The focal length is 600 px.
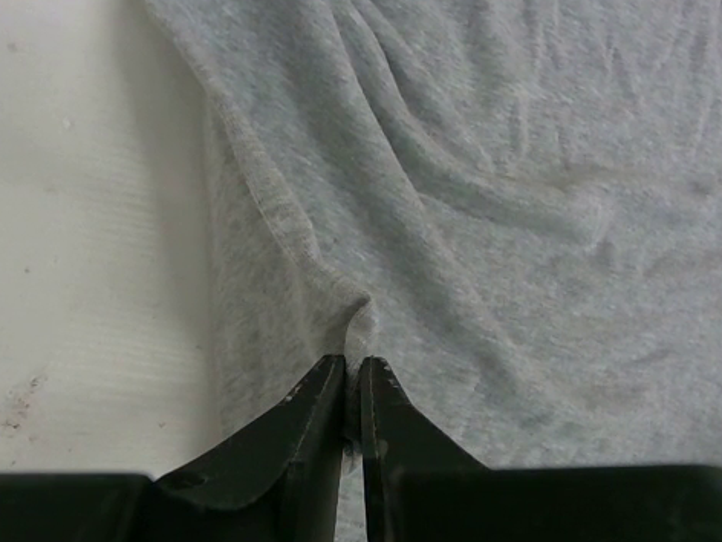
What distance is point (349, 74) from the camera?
21.5 cm

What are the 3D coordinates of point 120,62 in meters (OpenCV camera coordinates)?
(-0.076, -0.066, 0.191)

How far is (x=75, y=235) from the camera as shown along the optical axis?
18.4cm

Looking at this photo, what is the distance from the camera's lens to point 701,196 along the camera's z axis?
331mm

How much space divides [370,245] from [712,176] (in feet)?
0.75

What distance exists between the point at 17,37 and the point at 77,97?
22 mm

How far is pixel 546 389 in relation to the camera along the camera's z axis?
263 millimetres

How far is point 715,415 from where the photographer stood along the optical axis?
1.094 ft

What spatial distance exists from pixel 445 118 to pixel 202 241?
0.11 m

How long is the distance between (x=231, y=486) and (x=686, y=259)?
12.61 inches

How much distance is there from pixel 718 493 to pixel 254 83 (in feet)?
0.66

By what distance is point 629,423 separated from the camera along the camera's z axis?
296 mm

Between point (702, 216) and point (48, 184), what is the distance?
323 millimetres

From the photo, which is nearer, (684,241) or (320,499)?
(320,499)

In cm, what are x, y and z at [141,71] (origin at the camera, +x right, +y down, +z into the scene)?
(-7.0, -6.4, 19.4)

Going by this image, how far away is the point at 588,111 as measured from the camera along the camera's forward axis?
289 millimetres

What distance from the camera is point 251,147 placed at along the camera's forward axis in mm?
196

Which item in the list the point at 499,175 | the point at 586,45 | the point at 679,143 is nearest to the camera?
the point at 499,175

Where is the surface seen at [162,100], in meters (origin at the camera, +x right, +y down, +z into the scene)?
(-0.064, -0.055, 0.197)

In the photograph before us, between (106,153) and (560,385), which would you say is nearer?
(106,153)

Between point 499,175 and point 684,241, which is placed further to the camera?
point 684,241

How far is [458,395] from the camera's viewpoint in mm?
245

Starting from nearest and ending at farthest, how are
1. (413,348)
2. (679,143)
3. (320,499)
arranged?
(320,499)
(413,348)
(679,143)
